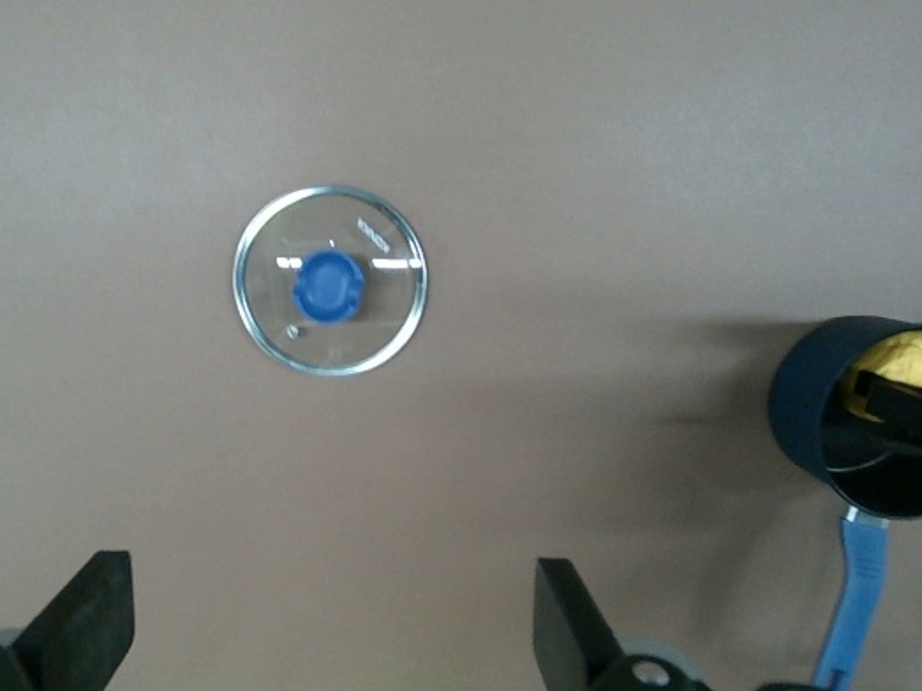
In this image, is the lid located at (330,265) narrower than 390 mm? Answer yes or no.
yes
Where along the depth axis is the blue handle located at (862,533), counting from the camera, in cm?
58.5 cm
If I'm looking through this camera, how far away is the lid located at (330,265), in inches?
21.5 in
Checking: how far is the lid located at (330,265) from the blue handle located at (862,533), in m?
0.512 m
